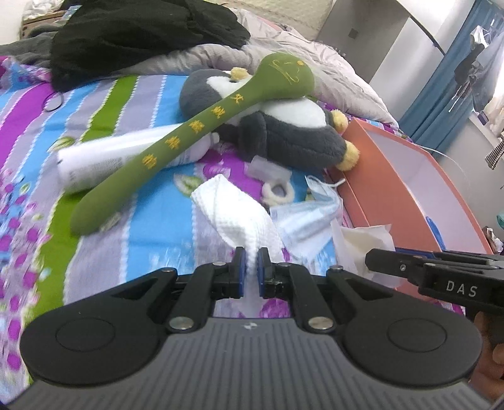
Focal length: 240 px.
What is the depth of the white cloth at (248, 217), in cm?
18.4
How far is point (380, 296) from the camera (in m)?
0.072
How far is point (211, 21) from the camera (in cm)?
49.5
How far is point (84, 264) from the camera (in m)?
0.190
